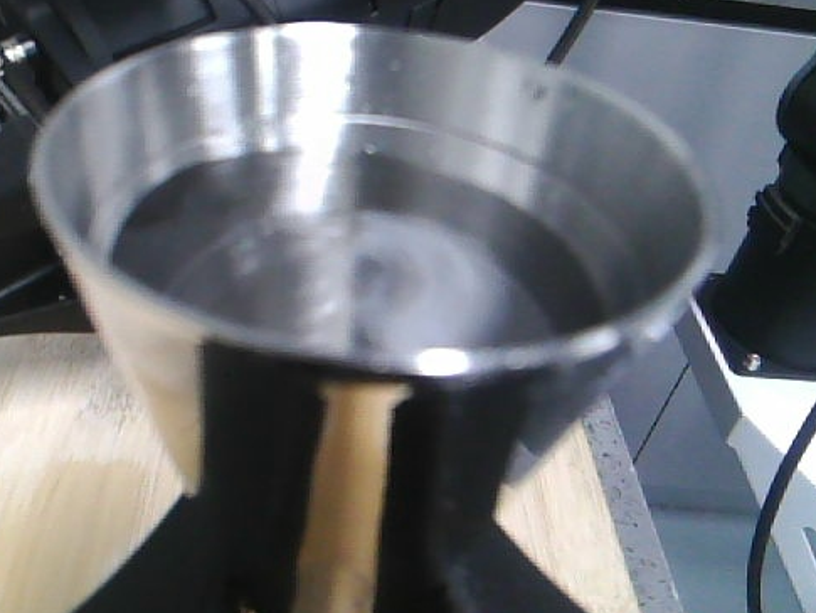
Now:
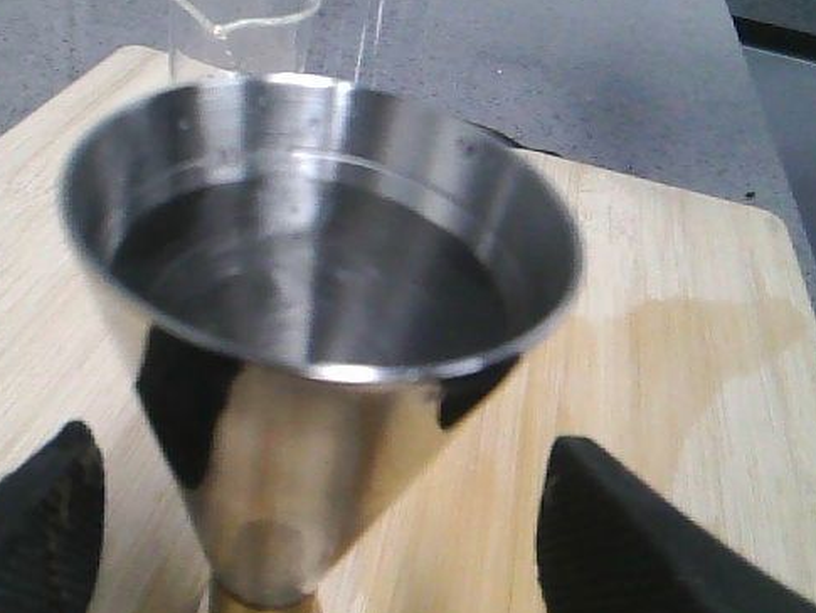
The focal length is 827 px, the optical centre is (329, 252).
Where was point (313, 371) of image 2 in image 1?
moved
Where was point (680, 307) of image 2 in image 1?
hidden
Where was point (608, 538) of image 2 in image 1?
on the gripper
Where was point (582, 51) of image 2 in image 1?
hidden
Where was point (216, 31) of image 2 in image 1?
out of view
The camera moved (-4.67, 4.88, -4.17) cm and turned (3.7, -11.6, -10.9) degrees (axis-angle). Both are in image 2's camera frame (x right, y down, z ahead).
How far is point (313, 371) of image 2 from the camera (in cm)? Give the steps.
Same point in image 1: it moved, so can't triangulate
Depth by eye ≈ 6.2 cm
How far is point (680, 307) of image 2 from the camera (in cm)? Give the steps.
Same point in image 1: hidden, so can't triangulate
Depth by eye ≈ 26.7 cm
